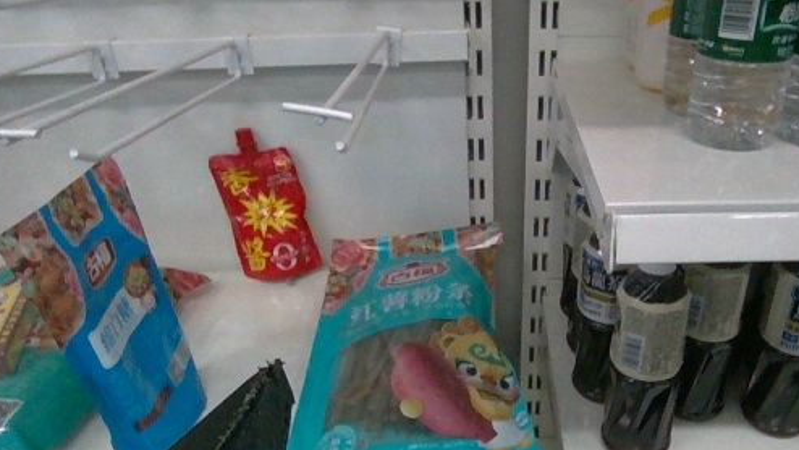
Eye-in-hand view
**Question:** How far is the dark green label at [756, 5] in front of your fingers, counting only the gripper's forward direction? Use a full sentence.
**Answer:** The gripper's remaining advance to be level with the dark green label at [756, 5] is 35cm.

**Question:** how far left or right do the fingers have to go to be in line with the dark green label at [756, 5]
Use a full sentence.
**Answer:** Compared with the fingertips, the dark green label at [756, 5] sits off to the side by 16cm to the right.

